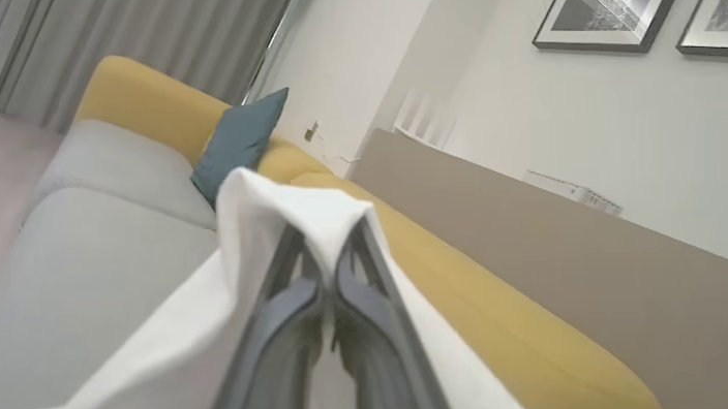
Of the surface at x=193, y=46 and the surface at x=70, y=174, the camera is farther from the surface at x=193, y=46.
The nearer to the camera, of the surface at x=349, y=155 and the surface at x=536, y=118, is the surface at x=536, y=118.
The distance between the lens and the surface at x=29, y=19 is 9.4 feet.
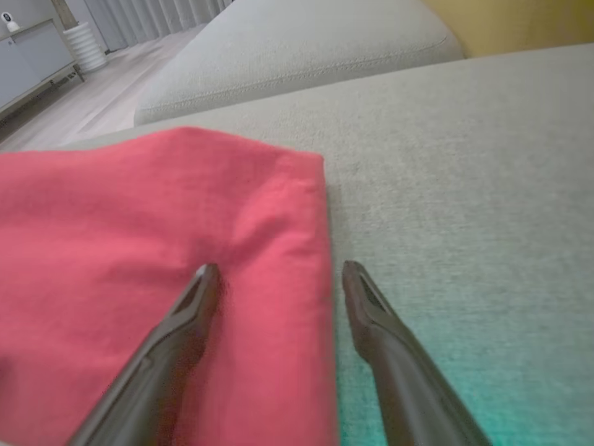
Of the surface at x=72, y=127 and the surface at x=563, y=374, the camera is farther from the surface at x=72, y=127.
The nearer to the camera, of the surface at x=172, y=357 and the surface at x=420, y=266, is the surface at x=172, y=357.
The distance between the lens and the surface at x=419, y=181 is 0.5 feet.
